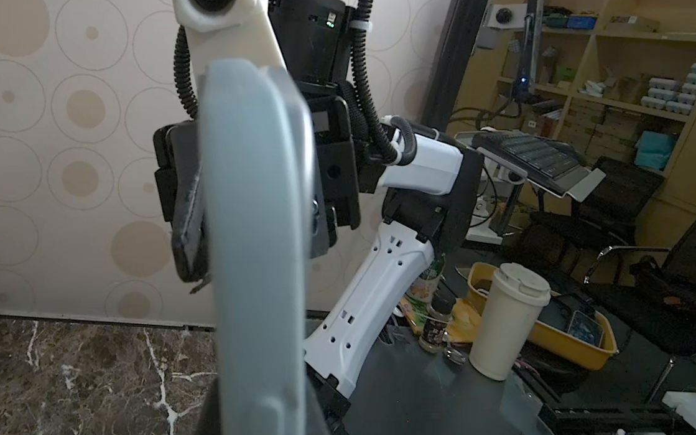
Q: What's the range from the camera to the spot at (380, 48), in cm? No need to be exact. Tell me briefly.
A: Somewhere near 71 cm.
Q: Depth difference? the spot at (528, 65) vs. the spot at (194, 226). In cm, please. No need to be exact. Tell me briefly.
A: Around 47 cm deeper.
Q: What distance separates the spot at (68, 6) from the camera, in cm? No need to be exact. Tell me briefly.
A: About 51 cm from the camera.
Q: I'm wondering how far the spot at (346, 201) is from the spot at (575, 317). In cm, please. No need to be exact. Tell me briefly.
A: approx 129 cm
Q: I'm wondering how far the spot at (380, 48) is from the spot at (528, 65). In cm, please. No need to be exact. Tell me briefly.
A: Roughly 22 cm.
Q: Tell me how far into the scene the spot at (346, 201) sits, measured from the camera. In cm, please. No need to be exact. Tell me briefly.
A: 22 cm or so.
